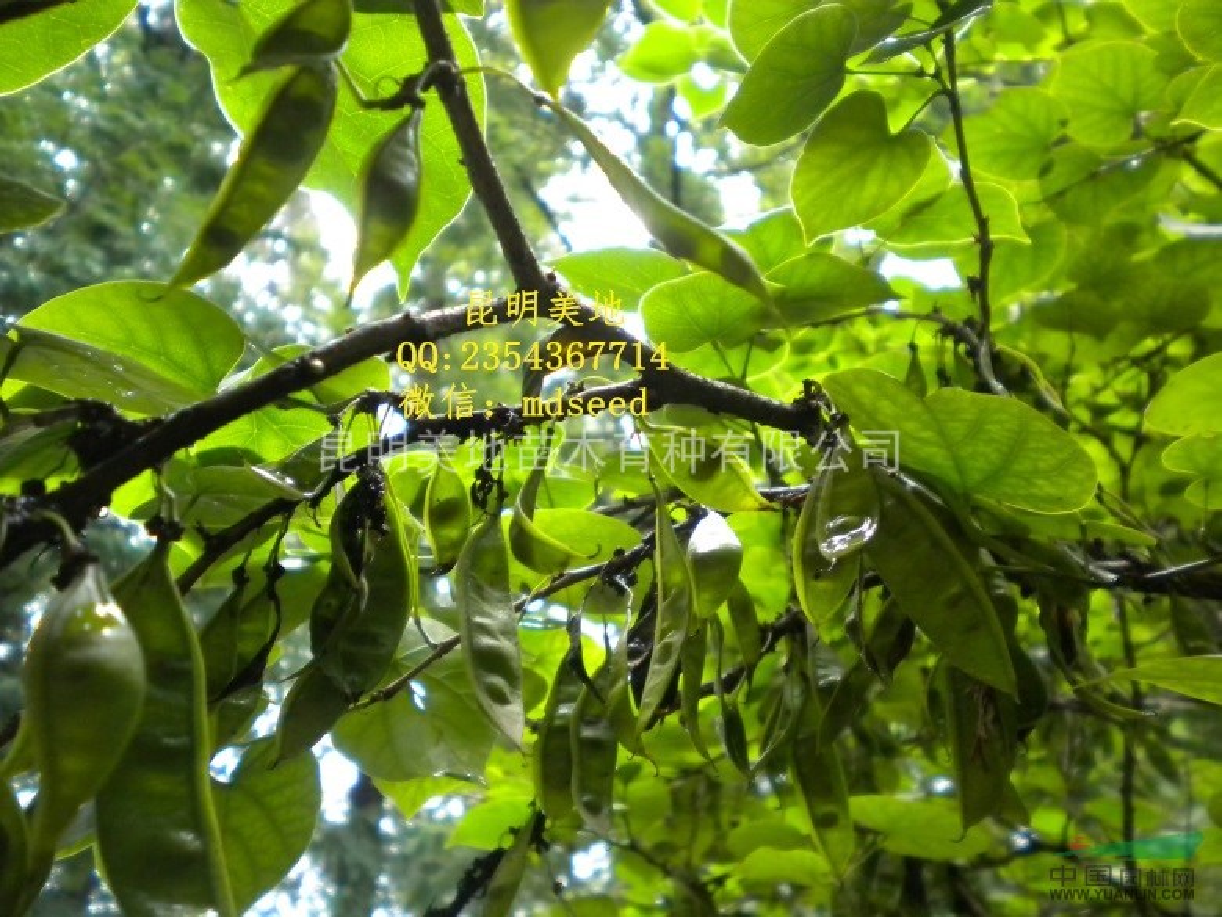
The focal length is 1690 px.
Input: I need the length of the green leaf near (972, 441). (in centimetres) Number only.
Output: 9.1
Input: Do you think the hanging pod near (75, 707) or the green leaf near (972, 441) is closer to the camera?
Output: hanging pod
Input: Tell me the distance between the green leaf near (972, 441) and the hanging pod near (75, 707). (in centimetres) Number only.
Output: 28.5
